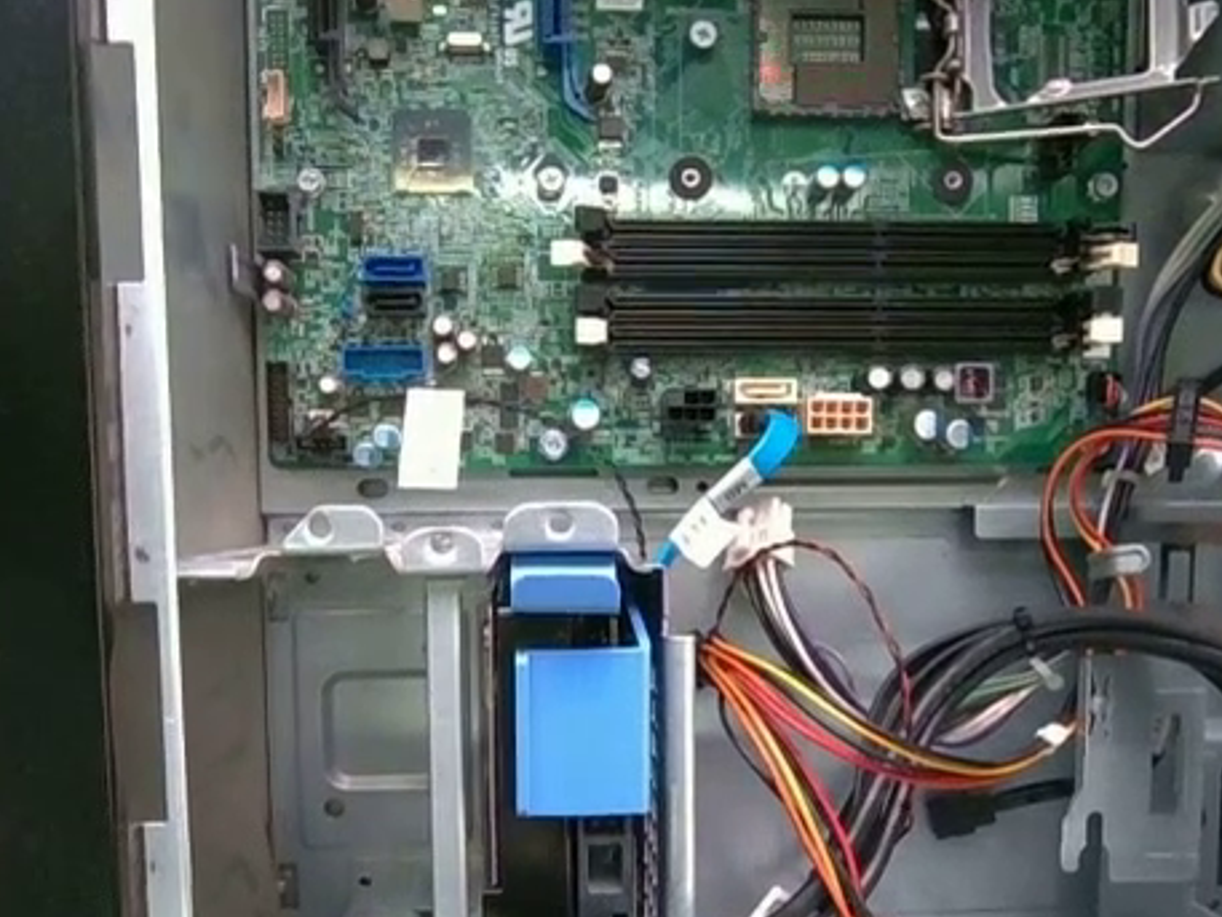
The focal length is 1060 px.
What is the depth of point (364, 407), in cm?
29.7
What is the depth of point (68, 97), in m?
0.138
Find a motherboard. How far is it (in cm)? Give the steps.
Pixel: (629, 196)
Edges: (258, 208), (1119, 208)
Span in the image = 1119 - 258 = 861 px
Real span: about 24.3 cm
Distance = focal length * real span / span in the image = 1060 * 24.3 / 861 = 29.9 cm
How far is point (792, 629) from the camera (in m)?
0.291
